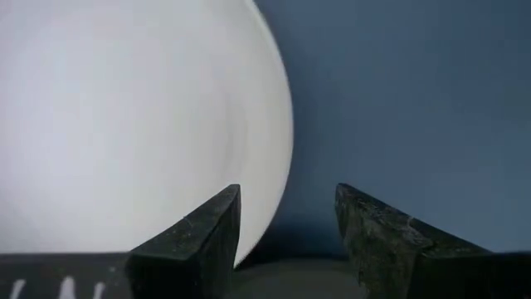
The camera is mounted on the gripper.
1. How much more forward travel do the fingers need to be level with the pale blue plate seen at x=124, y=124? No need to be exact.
roughly 4 cm
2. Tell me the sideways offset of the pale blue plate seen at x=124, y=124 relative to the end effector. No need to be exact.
9 cm to the left
